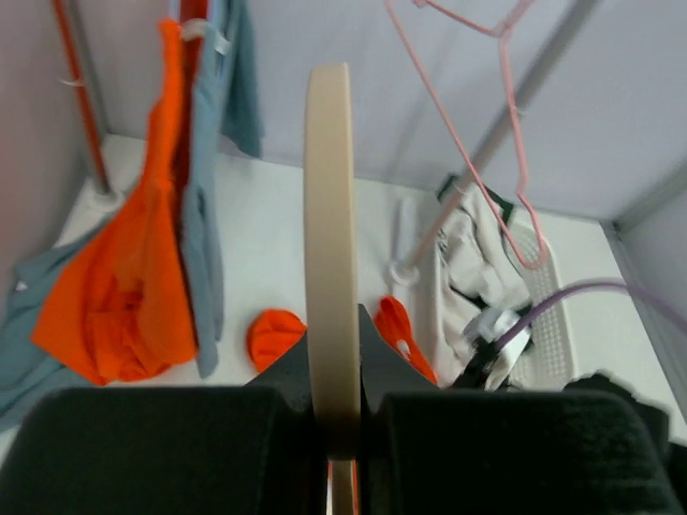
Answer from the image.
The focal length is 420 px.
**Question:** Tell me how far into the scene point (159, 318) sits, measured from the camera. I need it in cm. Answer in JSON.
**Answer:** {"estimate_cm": 37.3}

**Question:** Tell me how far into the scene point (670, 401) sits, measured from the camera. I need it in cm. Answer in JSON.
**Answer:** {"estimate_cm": 77.9}

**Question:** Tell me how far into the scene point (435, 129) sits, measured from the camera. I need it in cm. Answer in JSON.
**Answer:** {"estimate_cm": 80.2}

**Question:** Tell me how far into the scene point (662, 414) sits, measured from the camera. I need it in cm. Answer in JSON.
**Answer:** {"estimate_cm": 29.3}

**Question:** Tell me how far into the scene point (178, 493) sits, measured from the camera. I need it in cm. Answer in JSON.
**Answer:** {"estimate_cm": 3.0}

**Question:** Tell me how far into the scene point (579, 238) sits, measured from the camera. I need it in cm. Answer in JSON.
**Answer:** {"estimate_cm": 95.8}

